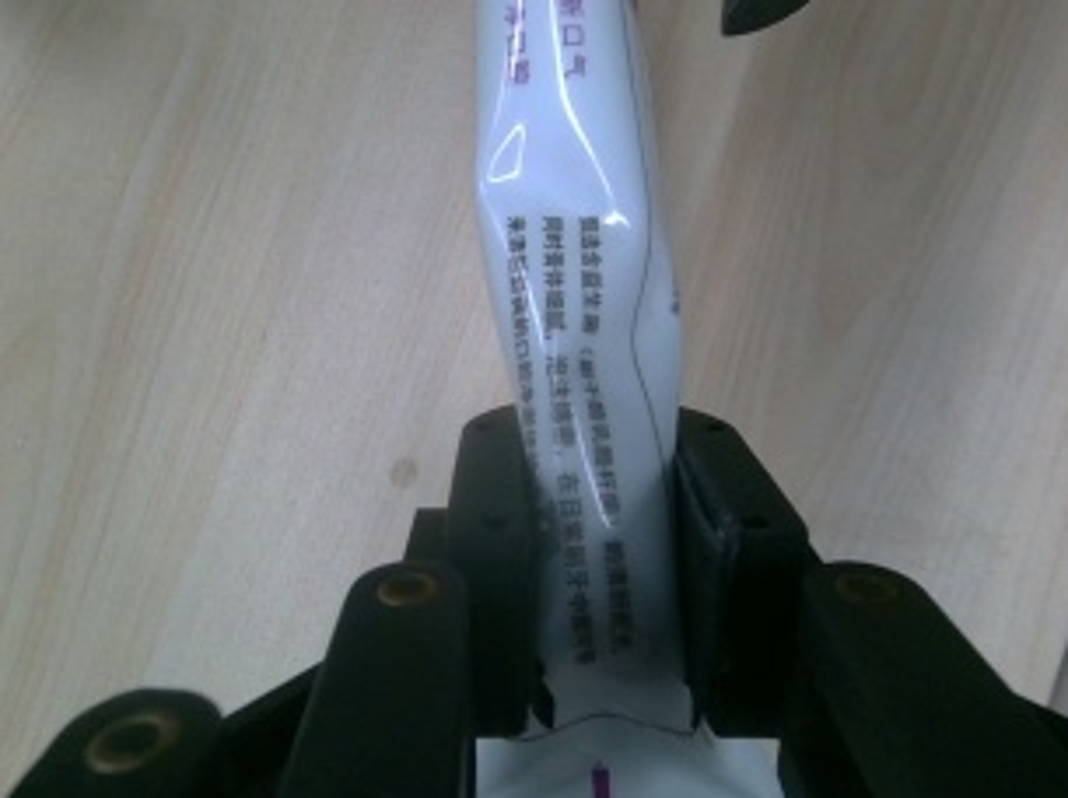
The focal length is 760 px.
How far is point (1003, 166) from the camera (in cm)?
17.2
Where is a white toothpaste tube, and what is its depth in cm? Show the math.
Location: (565, 173)
Edges: (512, 375), (679, 352)
Apparent span = √((679 − 512)² + (375 − 352)²) = 169 px
Real span ≈ 1.8 cm
Depth = focal length × real span ÷ apparent span = 760 × 1.8 ÷ 169 = 8.1 cm
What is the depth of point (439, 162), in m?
0.172
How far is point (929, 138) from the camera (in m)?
0.173
